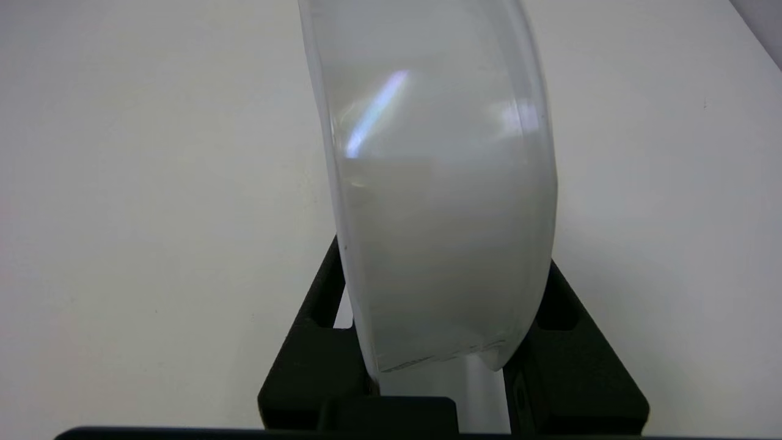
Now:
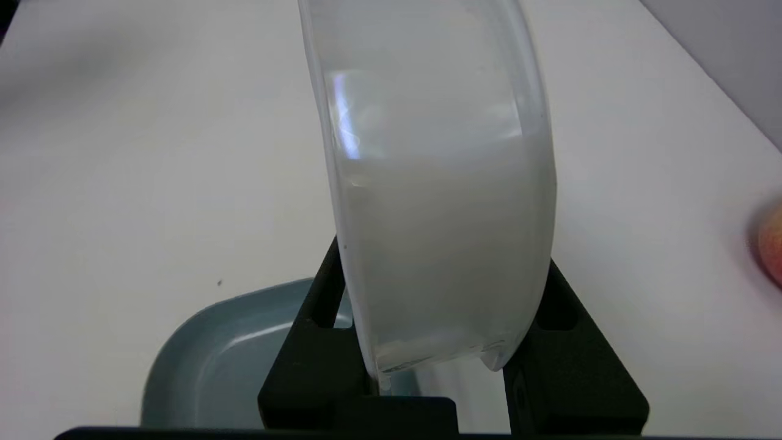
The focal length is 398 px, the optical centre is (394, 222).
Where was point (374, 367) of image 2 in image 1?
on the gripper
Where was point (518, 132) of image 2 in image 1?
moved
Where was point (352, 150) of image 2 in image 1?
moved
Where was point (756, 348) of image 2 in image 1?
out of view
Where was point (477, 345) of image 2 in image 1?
on the gripper
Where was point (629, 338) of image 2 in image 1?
out of view
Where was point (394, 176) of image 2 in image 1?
moved
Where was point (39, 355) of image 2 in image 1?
out of view
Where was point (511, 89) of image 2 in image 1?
moved
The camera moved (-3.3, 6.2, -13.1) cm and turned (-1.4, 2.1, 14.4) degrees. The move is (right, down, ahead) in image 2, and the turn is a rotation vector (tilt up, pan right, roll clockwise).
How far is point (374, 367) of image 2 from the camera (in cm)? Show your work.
In image 1: it moves with the camera, so can't triangulate
Depth ≈ 7.2 cm
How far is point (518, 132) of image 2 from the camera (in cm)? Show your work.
In image 1: it moved, so can't triangulate
Depth ≈ 6.5 cm
